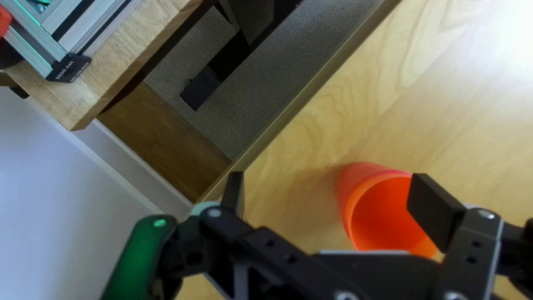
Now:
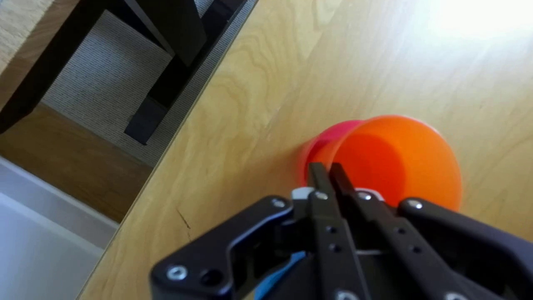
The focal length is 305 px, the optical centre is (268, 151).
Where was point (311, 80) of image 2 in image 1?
[381, 134]
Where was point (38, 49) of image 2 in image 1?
[151, 53]
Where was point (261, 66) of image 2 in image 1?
[340, 114]
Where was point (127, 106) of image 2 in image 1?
[184, 69]
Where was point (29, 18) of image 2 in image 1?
[151, 31]
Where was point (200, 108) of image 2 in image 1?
[280, 139]
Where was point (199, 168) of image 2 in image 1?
[269, 187]
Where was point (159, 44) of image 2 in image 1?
[225, 15]
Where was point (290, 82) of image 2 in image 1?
[362, 132]
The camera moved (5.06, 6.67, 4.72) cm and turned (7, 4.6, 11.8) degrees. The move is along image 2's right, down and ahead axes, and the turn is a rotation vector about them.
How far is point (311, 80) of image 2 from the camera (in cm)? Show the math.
In image 1: (381, 134)
Lens distortion: small
Without the rotation = (381, 134) rotated by (-7, -4.6, -11.8) degrees = (352, 151)
Parallax in y = 151 - 80 = 71 px
Pixels from centre = 151 - 151 = 0 px
Depth = (focal length * move down - pixels from centre * move ahead) / parallax = (305 * 6.67 - 0 * 4.72) / 71 = (2034.35 - 0) / 71 = 2034.35 / 71 = 28.7 cm
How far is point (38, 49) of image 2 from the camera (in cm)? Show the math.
In image 1: (151, 53)
Lens distortion: small
Without the rotation = (151, 53) rotated by (-7, -4.6, -11.8) degrees = (111, 118)
Parallax in x = 111 - 38 = 73 px
Pixels from centre = 111 - 268 = -157 px
Depth = (focal length * move right - pixels from centre * move ahead) / parallax = (305 * 5.06 - (-157) * 4.72) / 73 = (1543.3 - (-741.04)) / 73 = 2284.34 / 73 = 31.3 cm
